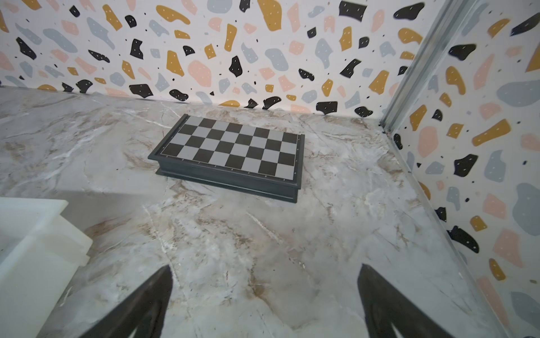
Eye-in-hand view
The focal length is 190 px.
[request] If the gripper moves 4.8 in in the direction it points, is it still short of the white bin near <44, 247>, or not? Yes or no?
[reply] No.
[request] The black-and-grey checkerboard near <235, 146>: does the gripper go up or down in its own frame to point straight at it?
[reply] Down.
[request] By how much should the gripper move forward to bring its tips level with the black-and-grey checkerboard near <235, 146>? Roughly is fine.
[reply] 0.25 m.
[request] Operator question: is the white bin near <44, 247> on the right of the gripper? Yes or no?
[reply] No.
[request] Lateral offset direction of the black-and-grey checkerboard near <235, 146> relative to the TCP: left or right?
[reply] Left.
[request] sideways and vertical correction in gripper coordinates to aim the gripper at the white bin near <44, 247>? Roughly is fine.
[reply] Left 0.22 m and down 0.06 m.
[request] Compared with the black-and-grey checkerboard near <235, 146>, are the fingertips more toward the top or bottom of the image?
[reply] Bottom.
